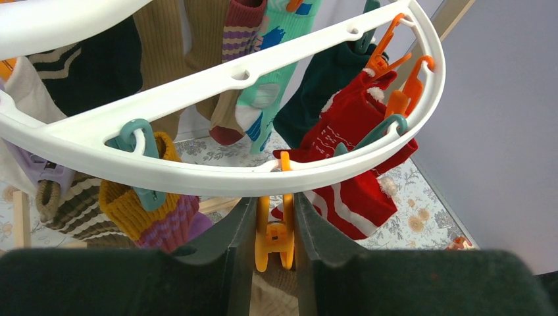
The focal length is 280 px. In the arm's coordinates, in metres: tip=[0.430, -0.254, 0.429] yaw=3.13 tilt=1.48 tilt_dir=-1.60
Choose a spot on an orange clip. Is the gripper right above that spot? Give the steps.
Orange clip: pixel (275, 240)
Where the gripper would land: (276, 196)
Offset right in the image ≈ -0.001 m
Offset up in the image ≈ -0.024 m
Image right, in the arm's axes = (cos(yaw), sin(yaw)) = (cos(3.13), sin(3.13)) = (-1.000, 0.012)
Image up, in the arm's axes = (-sin(yaw), cos(yaw)) = (-0.012, -1.000)
Move = offset right · image right + offset up · image up = -0.001 · (-1.000, 0.012) + (-0.024) · (-0.012, -1.000) = (0.001, 0.024) m
New position = tip + move = (0.430, -0.254) + (0.001, 0.024) = (0.431, -0.230) m
Distance to move = √(0.001² + 0.024²) = 0.024 m
Lined up (within 0.02 m)? 0.024 ≥ 0.02, so no
